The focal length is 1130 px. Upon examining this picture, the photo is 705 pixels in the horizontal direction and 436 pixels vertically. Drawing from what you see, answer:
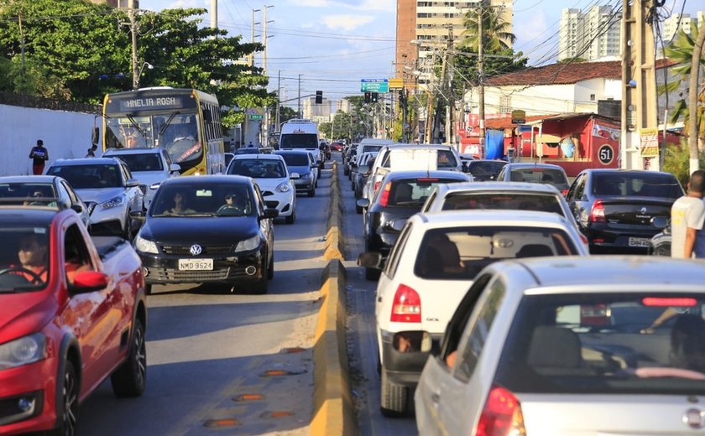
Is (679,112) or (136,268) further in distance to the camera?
(679,112)

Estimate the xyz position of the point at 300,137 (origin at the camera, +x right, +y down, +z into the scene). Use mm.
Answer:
(-2782, -4319, 60719)

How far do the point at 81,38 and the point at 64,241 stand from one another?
62.2 meters

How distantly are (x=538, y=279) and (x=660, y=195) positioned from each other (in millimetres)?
15372

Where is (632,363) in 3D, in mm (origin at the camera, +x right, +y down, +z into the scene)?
(1066, 555, 4293)

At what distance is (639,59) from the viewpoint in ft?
94.6

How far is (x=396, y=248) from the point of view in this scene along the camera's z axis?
9.12 meters

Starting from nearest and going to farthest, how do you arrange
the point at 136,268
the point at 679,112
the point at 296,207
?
the point at 136,268, the point at 296,207, the point at 679,112

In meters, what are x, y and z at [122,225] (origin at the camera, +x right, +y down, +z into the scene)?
(-4.46, 0.15, 21.81)

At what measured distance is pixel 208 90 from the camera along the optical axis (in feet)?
228

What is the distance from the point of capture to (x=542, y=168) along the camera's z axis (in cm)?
2489

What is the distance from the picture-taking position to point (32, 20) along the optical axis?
67375mm

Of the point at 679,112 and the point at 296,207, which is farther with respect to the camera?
the point at 679,112

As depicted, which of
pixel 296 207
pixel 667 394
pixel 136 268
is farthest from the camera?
pixel 296 207

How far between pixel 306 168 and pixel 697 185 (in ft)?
94.1

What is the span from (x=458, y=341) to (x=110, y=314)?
11.3ft

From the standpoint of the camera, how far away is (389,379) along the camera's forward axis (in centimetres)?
788

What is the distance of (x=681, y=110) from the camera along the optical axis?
41281 millimetres

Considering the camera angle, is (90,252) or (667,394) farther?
(90,252)

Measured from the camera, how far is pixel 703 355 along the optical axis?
4293 mm

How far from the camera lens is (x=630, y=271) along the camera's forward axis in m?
4.59

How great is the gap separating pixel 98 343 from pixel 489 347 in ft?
13.0

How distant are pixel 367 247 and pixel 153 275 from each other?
340 centimetres
